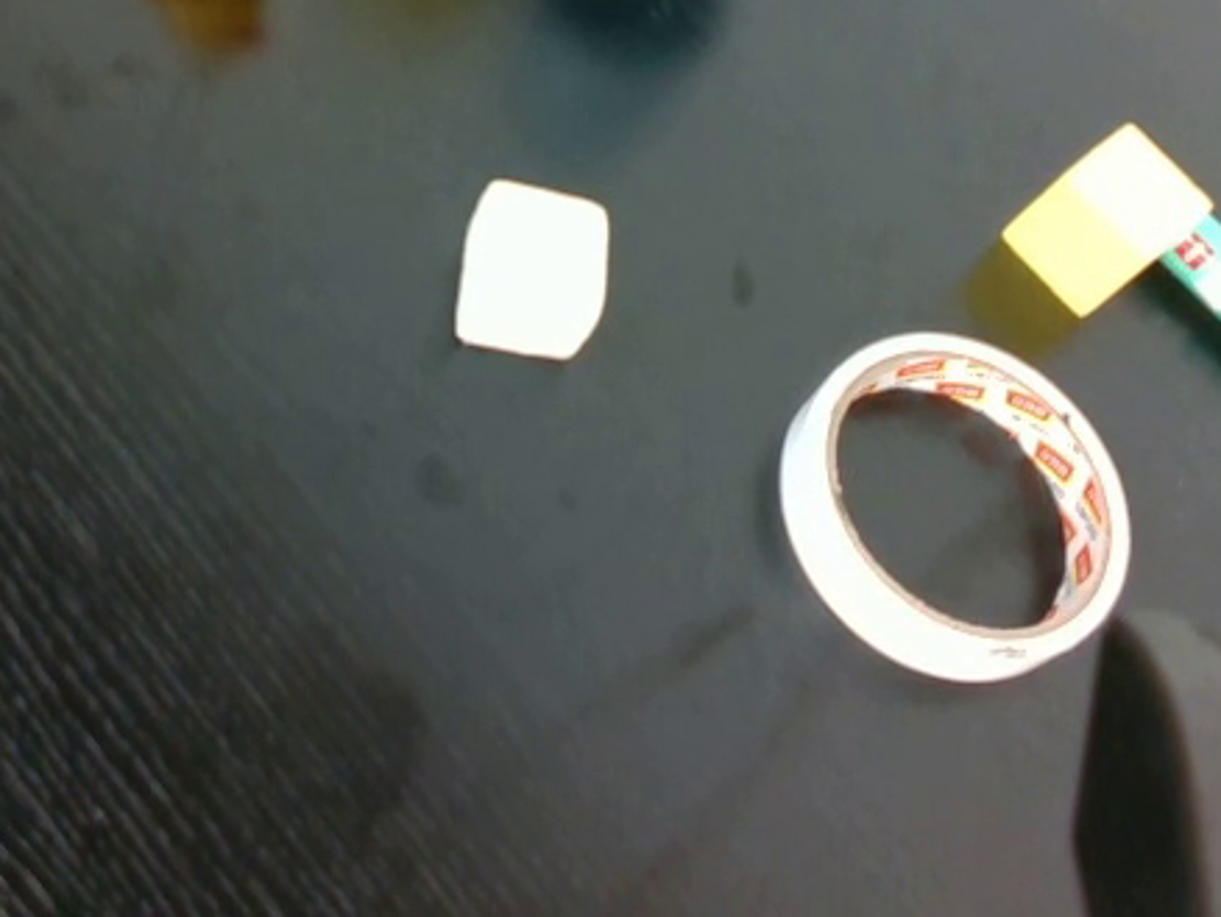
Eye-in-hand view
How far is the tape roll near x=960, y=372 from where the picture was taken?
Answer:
479 mm
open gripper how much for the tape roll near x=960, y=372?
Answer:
92 mm
